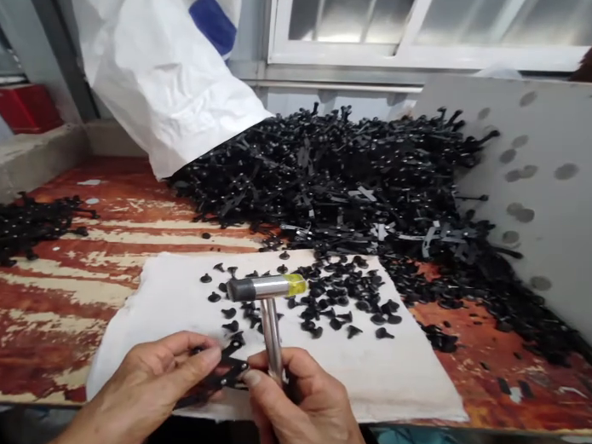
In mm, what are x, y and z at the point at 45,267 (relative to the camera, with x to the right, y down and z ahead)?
(-383, 90, 332)

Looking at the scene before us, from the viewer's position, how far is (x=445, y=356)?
1.058ft

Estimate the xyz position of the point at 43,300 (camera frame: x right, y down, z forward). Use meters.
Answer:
(-0.335, 0.137, 0.285)

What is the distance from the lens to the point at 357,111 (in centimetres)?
91.3

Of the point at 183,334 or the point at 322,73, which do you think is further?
the point at 322,73

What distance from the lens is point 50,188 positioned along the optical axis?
1.778ft

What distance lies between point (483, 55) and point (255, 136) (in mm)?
684

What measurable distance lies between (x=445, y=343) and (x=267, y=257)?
250mm

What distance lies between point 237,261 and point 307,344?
6.75 inches

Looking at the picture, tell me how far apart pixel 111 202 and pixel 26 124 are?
1.261 ft

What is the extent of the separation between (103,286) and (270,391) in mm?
289

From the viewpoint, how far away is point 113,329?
25.2 centimetres

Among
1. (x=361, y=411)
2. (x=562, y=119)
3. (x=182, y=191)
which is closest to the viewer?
(x=361, y=411)

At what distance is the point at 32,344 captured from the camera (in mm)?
233

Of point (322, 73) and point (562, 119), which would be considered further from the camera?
point (322, 73)

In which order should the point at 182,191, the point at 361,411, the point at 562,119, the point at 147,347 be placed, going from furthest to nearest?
the point at 182,191
the point at 562,119
the point at 361,411
the point at 147,347

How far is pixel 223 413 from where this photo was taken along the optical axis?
21.6 centimetres

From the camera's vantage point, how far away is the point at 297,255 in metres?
0.42

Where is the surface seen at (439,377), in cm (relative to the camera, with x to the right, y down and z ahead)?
(13.7, 20.5, 28.3)

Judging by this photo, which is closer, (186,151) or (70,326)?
(70,326)

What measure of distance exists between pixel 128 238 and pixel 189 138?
0.26 meters

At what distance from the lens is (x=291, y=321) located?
0.995 ft

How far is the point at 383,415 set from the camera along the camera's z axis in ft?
0.81
